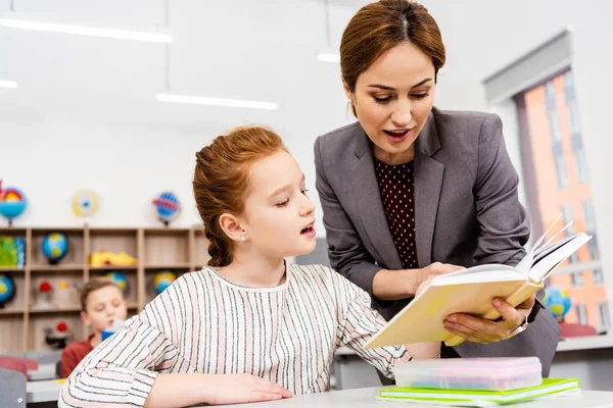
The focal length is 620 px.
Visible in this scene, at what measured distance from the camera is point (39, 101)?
6270 millimetres

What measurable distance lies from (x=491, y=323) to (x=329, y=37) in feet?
17.2

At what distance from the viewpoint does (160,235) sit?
675cm

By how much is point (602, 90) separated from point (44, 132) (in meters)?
5.35

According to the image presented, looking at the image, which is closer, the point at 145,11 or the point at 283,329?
the point at 283,329

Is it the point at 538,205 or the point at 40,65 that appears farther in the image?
the point at 40,65

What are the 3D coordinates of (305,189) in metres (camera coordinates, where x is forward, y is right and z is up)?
(1.25, 0.00, 0.03)

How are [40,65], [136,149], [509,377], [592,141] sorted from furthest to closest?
[136,149] → [40,65] → [592,141] → [509,377]

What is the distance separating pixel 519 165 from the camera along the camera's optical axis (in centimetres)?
483

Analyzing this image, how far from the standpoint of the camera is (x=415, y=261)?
1471mm

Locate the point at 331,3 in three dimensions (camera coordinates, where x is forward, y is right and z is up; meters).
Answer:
(5.61, 0.23, 1.81)

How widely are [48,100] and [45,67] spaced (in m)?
0.66

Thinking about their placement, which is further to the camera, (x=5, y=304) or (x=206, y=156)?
(x=5, y=304)

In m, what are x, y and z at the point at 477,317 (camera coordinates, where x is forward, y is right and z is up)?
(0.95, 0.26, -0.17)

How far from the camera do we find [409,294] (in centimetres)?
131

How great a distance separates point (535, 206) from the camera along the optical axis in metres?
4.77

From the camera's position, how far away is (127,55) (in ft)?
18.5

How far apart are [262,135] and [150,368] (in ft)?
1.72

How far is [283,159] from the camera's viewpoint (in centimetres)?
125

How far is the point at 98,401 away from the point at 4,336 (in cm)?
576

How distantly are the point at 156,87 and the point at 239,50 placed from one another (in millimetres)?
1059

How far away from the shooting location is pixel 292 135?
25.3ft

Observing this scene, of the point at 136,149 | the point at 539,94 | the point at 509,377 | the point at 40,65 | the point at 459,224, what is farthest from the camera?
the point at 136,149
